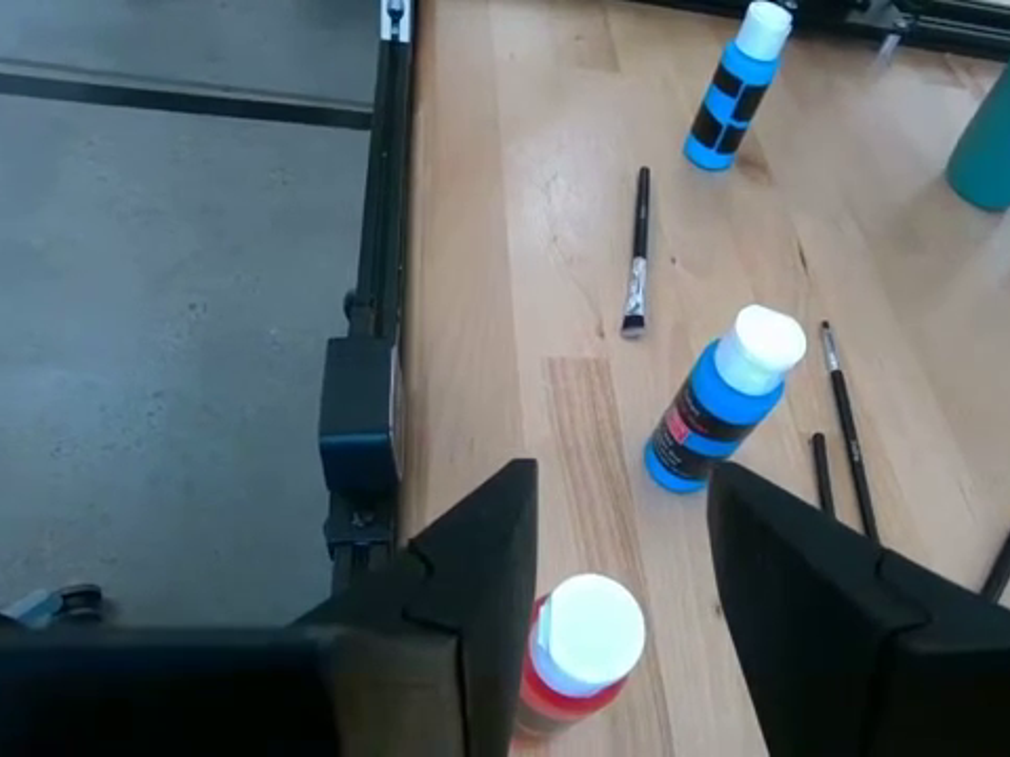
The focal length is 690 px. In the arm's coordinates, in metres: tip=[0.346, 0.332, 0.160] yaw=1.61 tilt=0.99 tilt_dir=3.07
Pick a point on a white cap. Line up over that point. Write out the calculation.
White cap: pixel (592, 619)
Spot straight below the gripper: (561, 620)
Gap right in the picture ≈ 0.008 m
Gap up in the picture ≈ 0.001 m
Picture right, in the arm's axes = (cos(yaw), sin(yaw)) = (cos(1.61), sin(1.61)) = (-0.039, 0.999)
Picture up, in the arm's axes = (-sin(yaw), cos(yaw)) = (-0.999, -0.039)
Move = gap right × picture right + gap up × picture up = 0.008 × (-0.039, 0.999) + 0.001 × (-0.999, -0.039) = (-0.001, 0.008) m
Target = tip + move = (0.346, 0.332) + (-0.001, 0.008) = (0.345, 0.340) m
Distance to move = √((-0.001)² + 0.008²) = 0.008 m
Lined up to begin with (within 0.02 m)? 0.008 < 0.02, so yes
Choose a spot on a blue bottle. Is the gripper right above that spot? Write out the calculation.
Blue bottle: pixel (726, 398)
Spot straight below the gripper: (561, 620)
Gap right in the picture ≈ 0.067 m
Gap up in the picture ≈ 0.091 m
Picture right, in the arm's axes = (cos(yaw), sin(yaw)) = (cos(1.61), sin(1.61)) = (-0.039, 0.999)
Picture up, in the arm's axes = (-sin(yaw), cos(yaw)) = (-0.999, -0.039)
Move = gap right × picture right + gap up × picture up = 0.067 × (-0.039, 0.999) + 0.091 × (-0.999, -0.039) = (-0.094, 0.063) m
Target = tip + move = (0.346, 0.332) + (-0.094, 0.063) = (0.252, 0.395) m
Distance to move = √((-0.094)² + 0.063²) = 0.113 m
Lined up (within 0.02 m)? 0.113 ≥ 0.02, so no
